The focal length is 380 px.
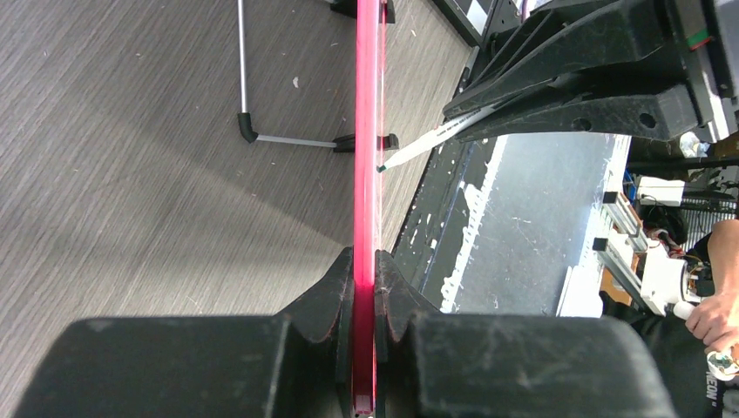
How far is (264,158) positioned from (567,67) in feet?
0.830

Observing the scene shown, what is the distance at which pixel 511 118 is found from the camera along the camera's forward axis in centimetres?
20.9

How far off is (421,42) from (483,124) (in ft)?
0.950

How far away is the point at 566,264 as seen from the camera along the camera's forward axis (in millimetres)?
719

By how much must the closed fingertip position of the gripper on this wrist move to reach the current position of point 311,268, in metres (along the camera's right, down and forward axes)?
(-0.054, 0.039, 0.223)

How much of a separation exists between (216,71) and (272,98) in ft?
0.170

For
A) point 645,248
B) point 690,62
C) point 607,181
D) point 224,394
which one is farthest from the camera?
point 645,248

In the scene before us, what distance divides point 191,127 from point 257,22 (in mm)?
116

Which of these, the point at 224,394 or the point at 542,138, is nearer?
the point at 224,394

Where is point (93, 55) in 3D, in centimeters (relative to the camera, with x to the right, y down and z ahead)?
(-19.4, -11.0, 26.2)

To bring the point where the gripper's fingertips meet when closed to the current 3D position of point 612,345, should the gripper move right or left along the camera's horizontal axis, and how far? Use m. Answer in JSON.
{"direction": "right", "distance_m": 0.024}

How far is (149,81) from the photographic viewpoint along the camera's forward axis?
0.284m

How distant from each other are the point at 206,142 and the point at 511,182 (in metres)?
0.457

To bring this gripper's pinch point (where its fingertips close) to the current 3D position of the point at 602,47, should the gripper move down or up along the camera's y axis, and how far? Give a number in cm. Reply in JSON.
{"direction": "up", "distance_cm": 8.4}

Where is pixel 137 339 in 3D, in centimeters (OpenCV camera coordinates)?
(-2.0, 1.1, 3.3)

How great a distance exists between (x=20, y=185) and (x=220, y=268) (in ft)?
0.467

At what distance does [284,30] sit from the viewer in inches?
13.87

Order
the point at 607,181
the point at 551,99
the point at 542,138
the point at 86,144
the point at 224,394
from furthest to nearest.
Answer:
the point at 607,181, the point at 542,138, the point at 86,144, the point at 551,99, the point at 224,394

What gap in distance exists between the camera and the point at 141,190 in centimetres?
28.2

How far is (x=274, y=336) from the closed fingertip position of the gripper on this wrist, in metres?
0.117

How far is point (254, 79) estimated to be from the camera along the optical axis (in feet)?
1.100

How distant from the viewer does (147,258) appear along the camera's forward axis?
11.19 inches

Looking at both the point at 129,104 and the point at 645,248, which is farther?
the point at 645,248

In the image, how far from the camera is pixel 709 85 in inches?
5.75

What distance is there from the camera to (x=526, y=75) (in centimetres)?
18.8

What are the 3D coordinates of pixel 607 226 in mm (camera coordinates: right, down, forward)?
(538, 35, 842)

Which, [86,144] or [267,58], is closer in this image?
[86,144]
